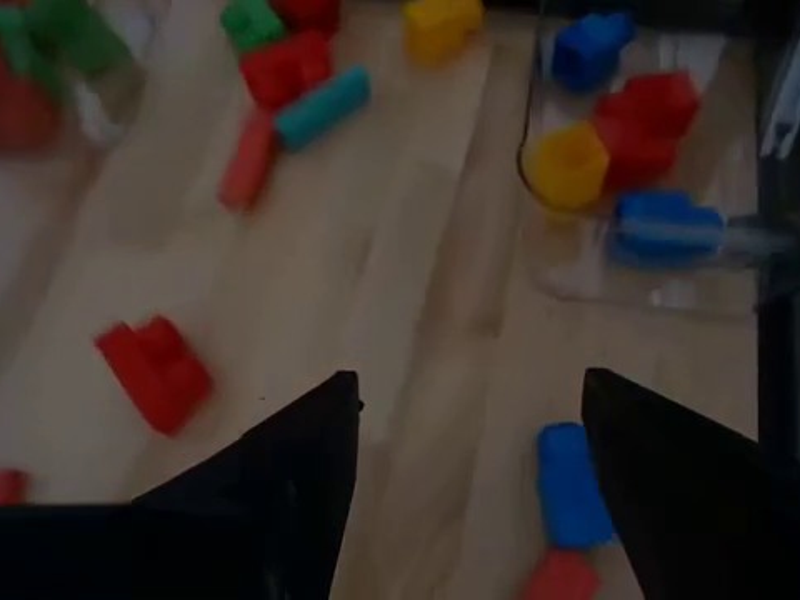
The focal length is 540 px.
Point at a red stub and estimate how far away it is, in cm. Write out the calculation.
Pixel: (155, 370)
Edges: (129, 325), (191, 418)
Apparent span = sqrt((191 - 129)^2 + (418 - 325)^2) = 112 px
Physical span ≈ 6.5 cm
Distance from the camera = focal length * physical span / apparent span = 540 * 6.5 / 112 = 31.3 cm
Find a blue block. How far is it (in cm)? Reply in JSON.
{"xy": [569, 484], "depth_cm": 26.0}
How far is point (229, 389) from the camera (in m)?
0.321
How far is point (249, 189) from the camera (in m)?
0.362
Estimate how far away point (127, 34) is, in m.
0.449
